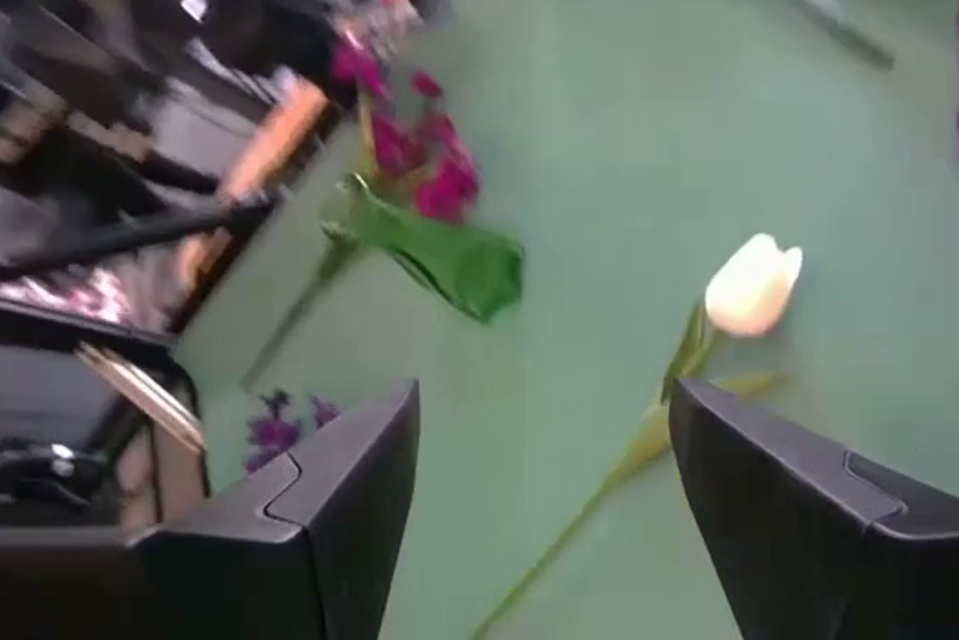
How wide should I open the fingers to get around the white flower at (748, 292) (cm)? Roughly is fine.
Answer: 3
How much length does the white flower at (748, 292) have (cm)? Roughly is fine.
Answer: 5
Estimate how far from the lens the white flower at (748, 292) is. Give it in cm. Roughly is fine.
Answer: 27
